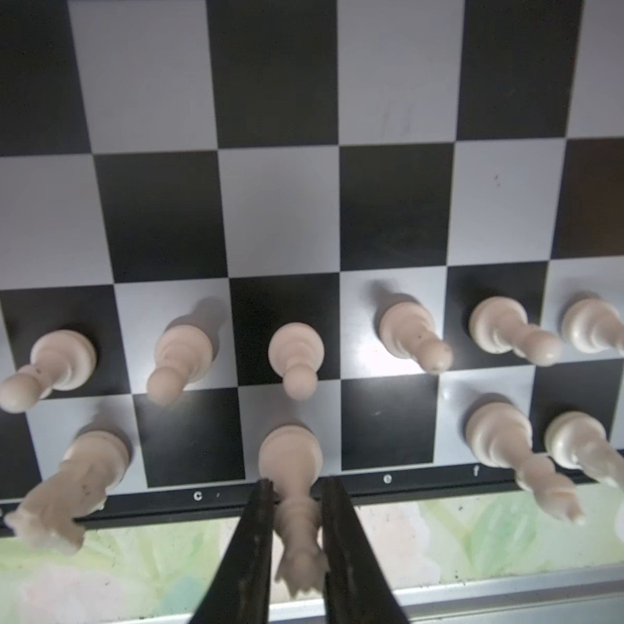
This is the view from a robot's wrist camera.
1. Judging by the photo, is the knight at (85,469) more to the left or more to the right than the bishop at (501,438)?
left
2. To get to the bishop at (501,438) in this view, which way must the white queen at (293,458) slide, left or right?
right
